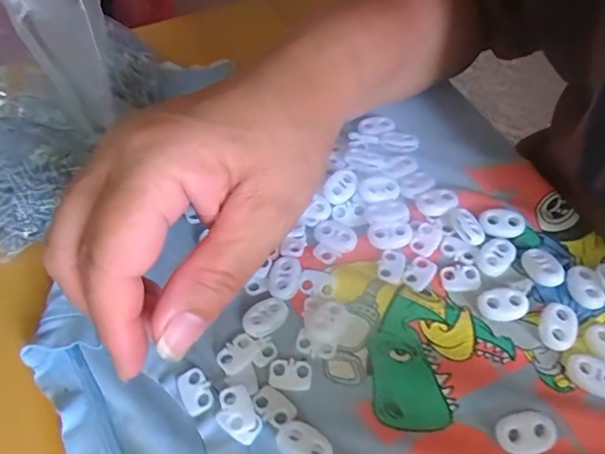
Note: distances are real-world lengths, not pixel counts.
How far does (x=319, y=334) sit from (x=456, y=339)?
0.06 meters

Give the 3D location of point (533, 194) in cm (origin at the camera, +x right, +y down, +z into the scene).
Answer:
(12.7, -1.8, 26.0)

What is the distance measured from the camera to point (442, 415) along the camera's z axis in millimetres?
195

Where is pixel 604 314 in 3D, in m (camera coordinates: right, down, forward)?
(0.138, 0.040, 0.217)

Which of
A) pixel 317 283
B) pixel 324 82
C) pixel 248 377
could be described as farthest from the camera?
pixel 317 283

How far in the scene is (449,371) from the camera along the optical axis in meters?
0.20

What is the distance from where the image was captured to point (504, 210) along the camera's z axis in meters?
0.25

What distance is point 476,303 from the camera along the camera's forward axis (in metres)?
0.22

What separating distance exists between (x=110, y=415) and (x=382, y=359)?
117 millimetres

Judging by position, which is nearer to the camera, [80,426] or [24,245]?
[80,426]

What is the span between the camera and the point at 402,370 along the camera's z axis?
206 millimetres

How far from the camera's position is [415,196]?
0.824 feet

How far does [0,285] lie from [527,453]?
253 mm

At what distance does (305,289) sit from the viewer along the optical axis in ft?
0.75

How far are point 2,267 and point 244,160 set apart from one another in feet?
0.54

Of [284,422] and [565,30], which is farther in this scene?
[565,30]

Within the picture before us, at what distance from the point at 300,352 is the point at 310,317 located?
1.6 centimetres

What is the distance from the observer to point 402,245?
23.9 cm

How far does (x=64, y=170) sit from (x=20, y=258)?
0.05 m

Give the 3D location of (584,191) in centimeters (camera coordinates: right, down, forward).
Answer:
(13.8, -1.7, 23.2)

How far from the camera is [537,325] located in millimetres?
216

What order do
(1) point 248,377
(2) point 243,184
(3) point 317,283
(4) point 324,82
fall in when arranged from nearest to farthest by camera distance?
(2) point 243,184 < (4) point 324,82 < (1) point 248,377 < (3) point 317,283

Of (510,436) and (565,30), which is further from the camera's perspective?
(565,30)
